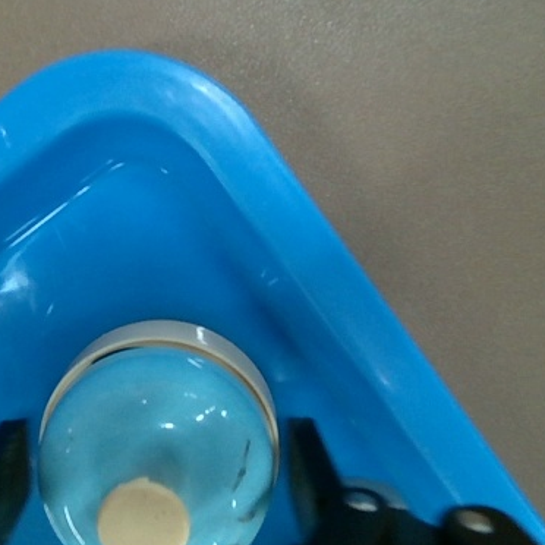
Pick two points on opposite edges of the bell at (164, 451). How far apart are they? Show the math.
Real size: about 5.6 cm
Edges: (40, 451), (279, 451)
Size in the image = 279 - 40 = 239 px
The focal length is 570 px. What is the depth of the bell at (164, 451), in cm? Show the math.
Depth = focal length * real size / size in the image = 570 * 5.6 / 239 = 13.4 cm
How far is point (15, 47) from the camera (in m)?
0.153
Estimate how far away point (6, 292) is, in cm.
15.6
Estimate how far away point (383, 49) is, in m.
0.148
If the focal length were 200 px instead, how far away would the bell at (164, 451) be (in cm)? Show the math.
Depth = focal length * real size / size in the image = 200 * 5.6 / 239 = 4.7 cm
